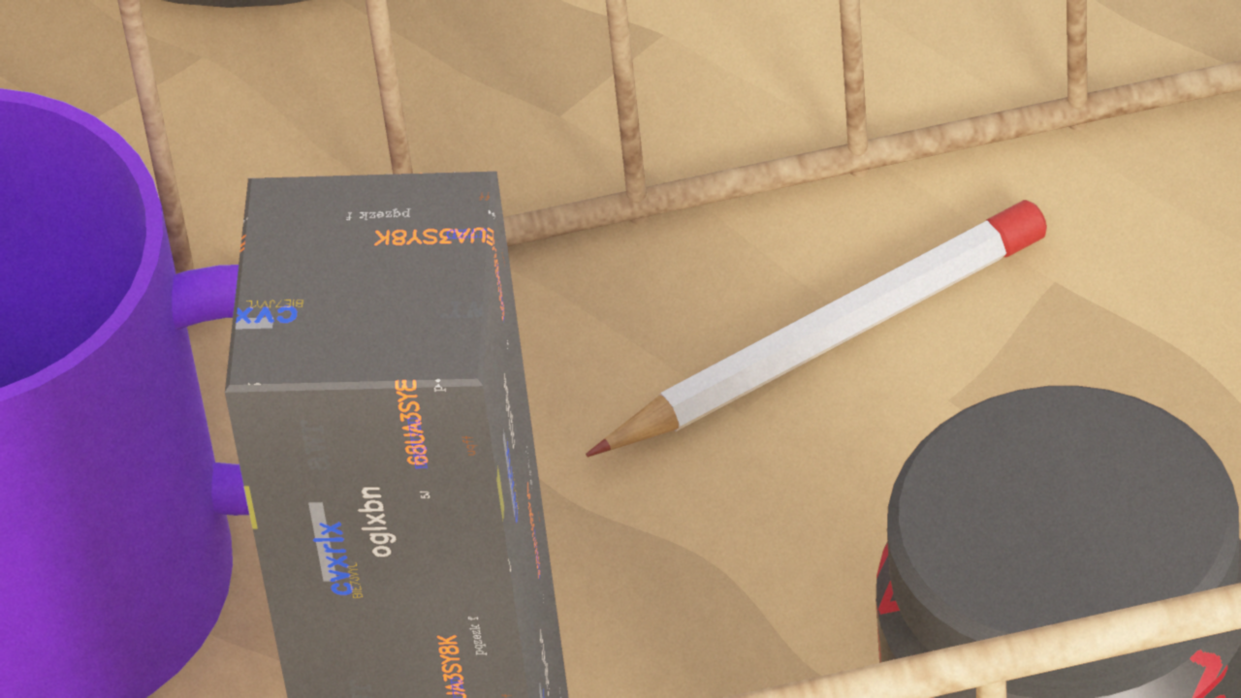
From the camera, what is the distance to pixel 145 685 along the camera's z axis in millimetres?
974

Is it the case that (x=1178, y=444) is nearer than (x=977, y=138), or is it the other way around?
(x=1178, y=444)

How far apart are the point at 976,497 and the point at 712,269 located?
0.231 m

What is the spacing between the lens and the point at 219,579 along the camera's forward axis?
3.231 feet

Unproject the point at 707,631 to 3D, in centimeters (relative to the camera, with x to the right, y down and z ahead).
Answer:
(1.7, 5.5, 97.7)

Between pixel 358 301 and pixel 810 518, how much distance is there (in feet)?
0.758

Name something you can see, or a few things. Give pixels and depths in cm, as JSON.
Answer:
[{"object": "mug", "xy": [101, 420], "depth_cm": 91.9}]

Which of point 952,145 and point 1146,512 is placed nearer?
point 1146,512

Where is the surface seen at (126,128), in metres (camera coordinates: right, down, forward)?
(-0.106, -0.047, 1.079)

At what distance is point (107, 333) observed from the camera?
0.909 meters

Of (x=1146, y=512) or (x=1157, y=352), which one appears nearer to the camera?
(x=1146, y=512)

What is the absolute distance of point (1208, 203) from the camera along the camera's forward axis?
1.041m

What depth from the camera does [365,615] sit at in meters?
0.812

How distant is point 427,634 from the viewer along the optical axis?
2.674ft

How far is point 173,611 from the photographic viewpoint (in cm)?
96.8

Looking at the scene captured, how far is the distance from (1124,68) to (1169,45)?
0.012 metres

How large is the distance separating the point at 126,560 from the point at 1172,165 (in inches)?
9.60

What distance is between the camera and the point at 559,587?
0.987m
